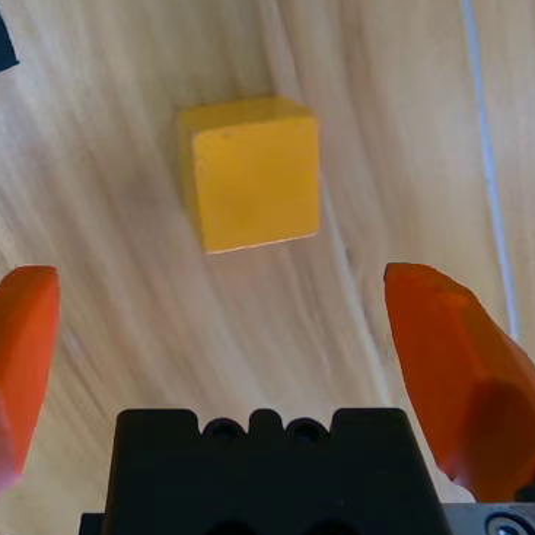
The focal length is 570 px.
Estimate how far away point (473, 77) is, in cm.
21.4
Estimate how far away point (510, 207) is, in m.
0.24
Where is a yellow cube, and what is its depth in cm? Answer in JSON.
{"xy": [248, 153], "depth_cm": 17.0}
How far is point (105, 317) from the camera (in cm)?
22.8
